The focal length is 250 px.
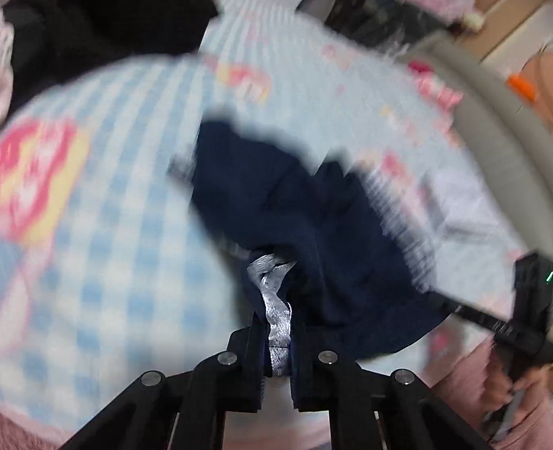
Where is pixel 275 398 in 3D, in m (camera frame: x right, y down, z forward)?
(-0.001, 0.116, 0.137)

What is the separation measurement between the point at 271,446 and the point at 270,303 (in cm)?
11.4

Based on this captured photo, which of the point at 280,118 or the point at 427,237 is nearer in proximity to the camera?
the point at 280,118

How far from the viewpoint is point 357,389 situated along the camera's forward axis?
57 millimetres

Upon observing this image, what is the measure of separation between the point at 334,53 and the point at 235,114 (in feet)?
2.471

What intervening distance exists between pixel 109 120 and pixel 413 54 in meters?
1.623

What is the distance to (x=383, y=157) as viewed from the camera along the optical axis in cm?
45.1

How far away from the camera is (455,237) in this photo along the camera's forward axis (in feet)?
1.416

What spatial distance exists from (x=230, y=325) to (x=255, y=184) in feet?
0.351

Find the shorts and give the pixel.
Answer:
(321, 236)

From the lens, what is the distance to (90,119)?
166mm

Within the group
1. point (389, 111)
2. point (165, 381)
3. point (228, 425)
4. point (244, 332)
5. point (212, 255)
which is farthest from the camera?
point (389, 111)

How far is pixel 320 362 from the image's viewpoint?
72 mm

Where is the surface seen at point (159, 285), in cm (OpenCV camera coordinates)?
(-7.0, 3.5, 13.5)

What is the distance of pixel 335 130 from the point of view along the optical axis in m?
0.390

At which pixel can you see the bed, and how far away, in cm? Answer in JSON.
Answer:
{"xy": [119, 228], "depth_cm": 14.0}

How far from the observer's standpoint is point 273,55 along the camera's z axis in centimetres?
47.4

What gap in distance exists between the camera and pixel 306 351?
3.18 inches

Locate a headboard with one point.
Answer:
(522, 167)

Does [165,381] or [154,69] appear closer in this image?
[165,381]
